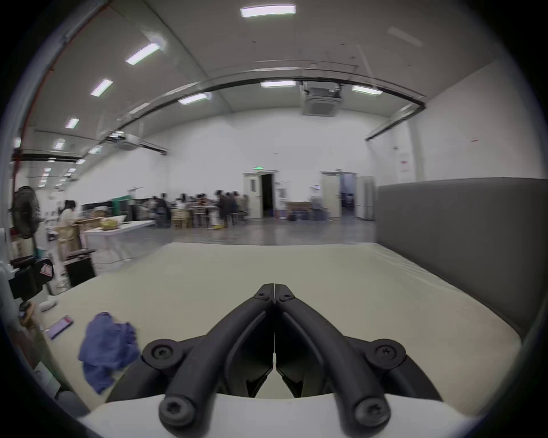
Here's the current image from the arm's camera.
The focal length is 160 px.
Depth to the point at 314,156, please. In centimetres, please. Roughly 698.8 centimetres.
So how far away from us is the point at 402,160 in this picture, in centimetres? Roughly 614.0 centimetres from the viewpoint.
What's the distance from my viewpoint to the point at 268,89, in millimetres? Around 5247 millimetres.
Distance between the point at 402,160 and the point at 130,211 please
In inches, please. roughly 534.0 inches
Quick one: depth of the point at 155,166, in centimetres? Close to 729.1 centimetres.
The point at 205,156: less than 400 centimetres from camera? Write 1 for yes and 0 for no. 0
